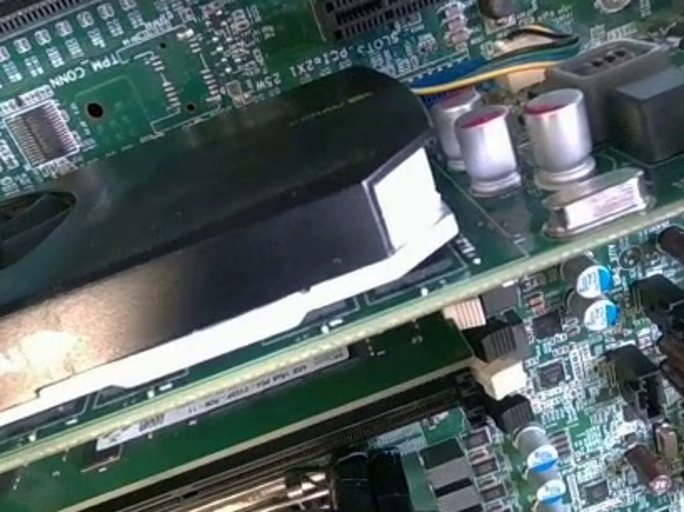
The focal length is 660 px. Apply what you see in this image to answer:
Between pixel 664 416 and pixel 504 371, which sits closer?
pixel 504 371

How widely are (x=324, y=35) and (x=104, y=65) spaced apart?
40 millimetres

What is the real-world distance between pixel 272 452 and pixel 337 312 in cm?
10.1

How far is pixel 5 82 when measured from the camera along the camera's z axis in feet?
0.37

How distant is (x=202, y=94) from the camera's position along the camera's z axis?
0.396 ft

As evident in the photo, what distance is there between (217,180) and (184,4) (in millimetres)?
56

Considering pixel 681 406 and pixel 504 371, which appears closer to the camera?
pixel 504 371

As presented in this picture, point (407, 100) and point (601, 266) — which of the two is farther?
point (601, 266)

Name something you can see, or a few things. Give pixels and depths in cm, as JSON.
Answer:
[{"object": "graphics card", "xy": [199, 215], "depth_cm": 6.3}, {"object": "motherboard", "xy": [199, 49], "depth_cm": 11.7}]

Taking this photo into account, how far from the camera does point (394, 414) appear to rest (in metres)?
0.15

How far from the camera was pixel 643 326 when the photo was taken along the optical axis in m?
0.16

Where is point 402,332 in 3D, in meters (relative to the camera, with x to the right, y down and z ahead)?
(0.012, 0.015, 0.126)

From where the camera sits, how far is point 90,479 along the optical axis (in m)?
0.12

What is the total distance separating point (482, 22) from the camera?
12.4 cm

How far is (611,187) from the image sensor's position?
62 mm

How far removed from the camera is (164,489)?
0.15m

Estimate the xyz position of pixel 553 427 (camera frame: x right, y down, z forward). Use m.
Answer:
(0.054, 0.044, 0.170)

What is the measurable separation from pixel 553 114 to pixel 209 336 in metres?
0.04
